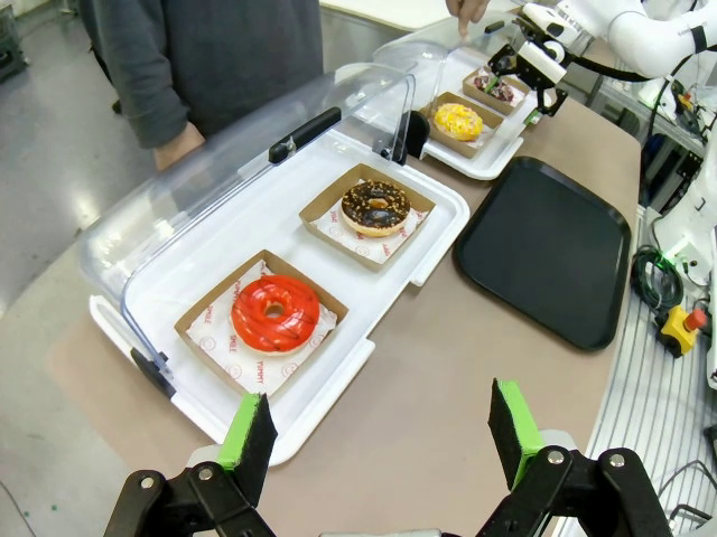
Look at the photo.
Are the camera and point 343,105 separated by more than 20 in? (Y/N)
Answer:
N
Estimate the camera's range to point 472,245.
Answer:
about 22.3 in
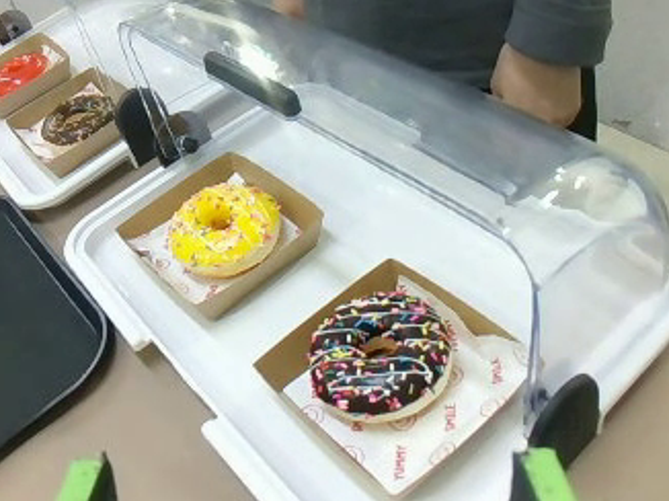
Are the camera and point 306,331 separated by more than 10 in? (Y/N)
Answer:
Y
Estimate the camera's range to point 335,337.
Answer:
about 18.7 in
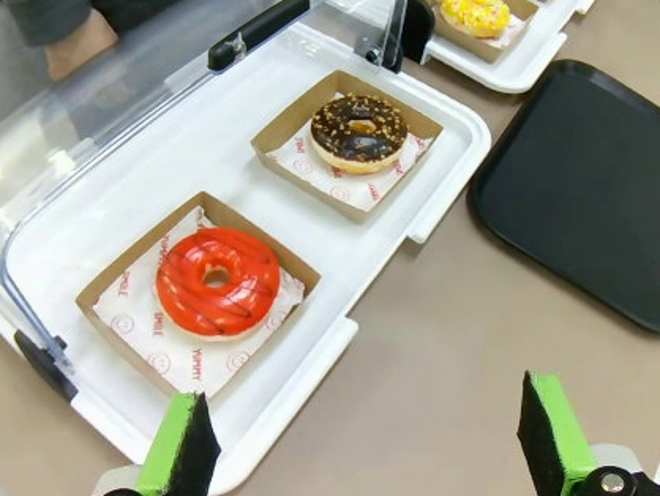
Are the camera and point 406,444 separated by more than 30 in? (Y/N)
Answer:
N
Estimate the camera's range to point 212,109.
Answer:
about 22.3 in
